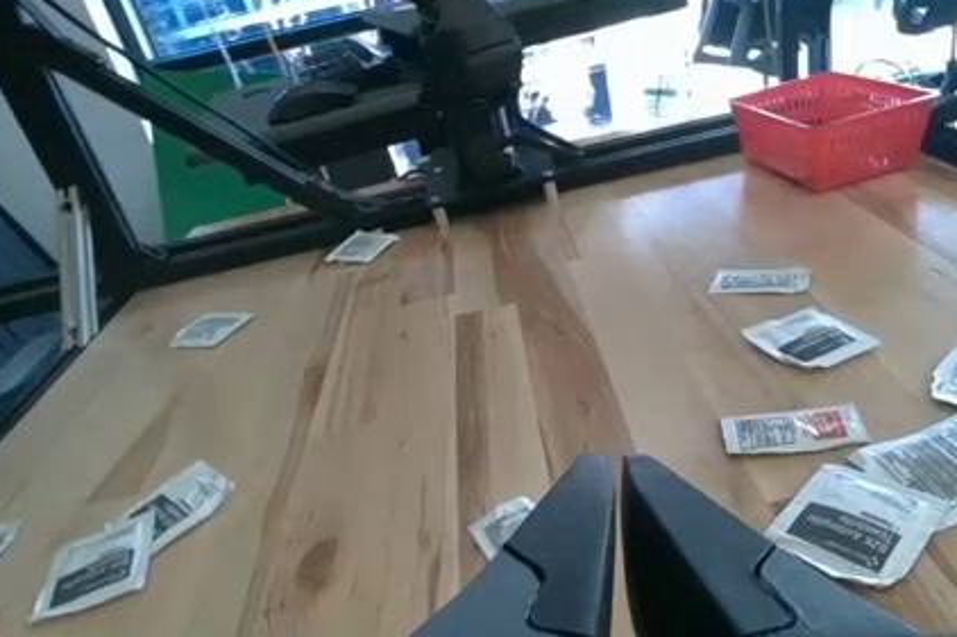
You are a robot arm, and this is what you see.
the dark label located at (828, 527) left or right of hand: right
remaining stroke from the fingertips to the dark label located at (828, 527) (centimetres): 15
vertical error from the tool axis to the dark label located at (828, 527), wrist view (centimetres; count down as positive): 11
